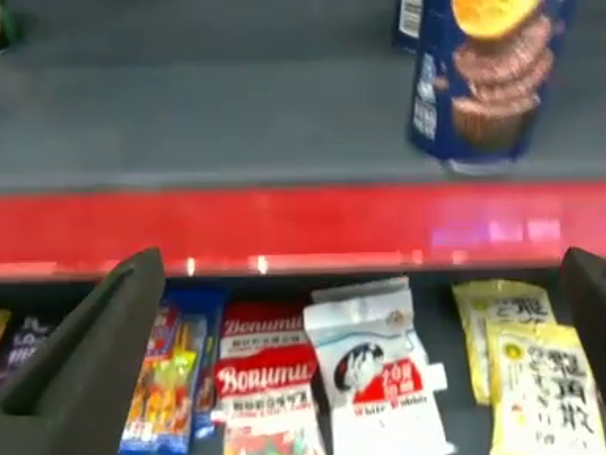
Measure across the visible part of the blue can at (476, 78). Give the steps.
Physical span ≈ 5.9 cm
Endpoints: (415, 72), (545, 86)
Apparent span = √((545 - 415)² + (86 - 72)²) = 131 px
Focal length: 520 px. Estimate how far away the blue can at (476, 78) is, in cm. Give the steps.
Distance = focal length × physical span / apparent span = 520 × 5.9 / 131 = 23.4 cm
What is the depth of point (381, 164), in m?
0.266
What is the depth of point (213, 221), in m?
0.261
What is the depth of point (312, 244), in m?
0.265
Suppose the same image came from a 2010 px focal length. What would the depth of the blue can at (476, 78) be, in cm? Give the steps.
Distance = focal length × physical span / apparent span = 2010 × 5.9 / 131 = 90.5 cm
